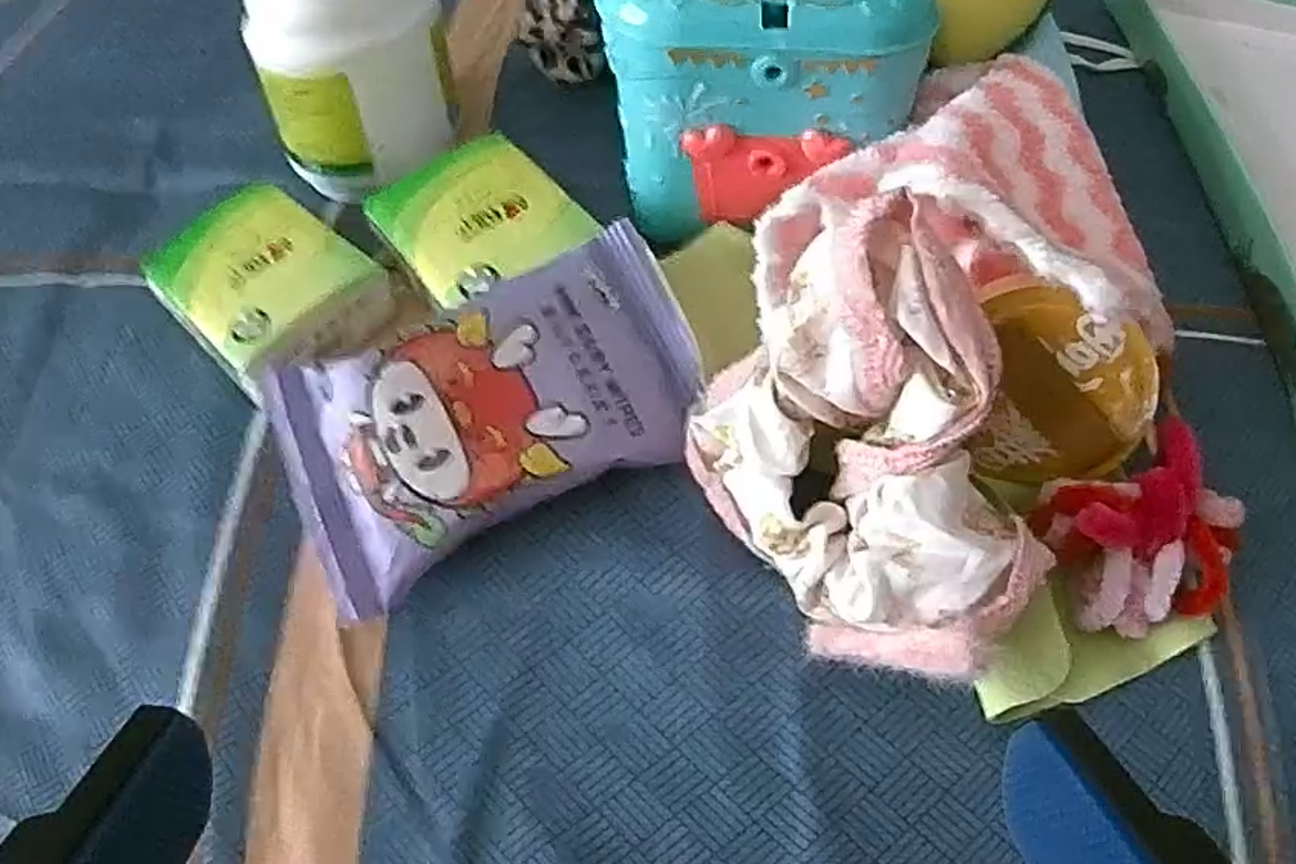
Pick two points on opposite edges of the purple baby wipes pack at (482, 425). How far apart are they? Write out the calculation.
True span: about 9.8 cm
Edge pixels: (299, 504), (689, 337)
Span in pixels = sqrt((689 - 299)^2 + (504 - 337)^2) = 424 px
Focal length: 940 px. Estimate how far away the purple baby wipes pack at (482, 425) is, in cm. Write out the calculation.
Distance from the camera = focal length * true span / span in pixels = 940 * 9.8 / 424 = 21.7 cm
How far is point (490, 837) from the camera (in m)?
0.178
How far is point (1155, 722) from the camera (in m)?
0.176
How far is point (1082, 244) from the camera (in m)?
0.192
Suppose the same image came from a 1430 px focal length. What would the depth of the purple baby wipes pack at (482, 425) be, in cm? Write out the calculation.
Distance from the camera = focal length * true span / span in pixels = 1430 * 9.8 / 424 = 33.1 cm
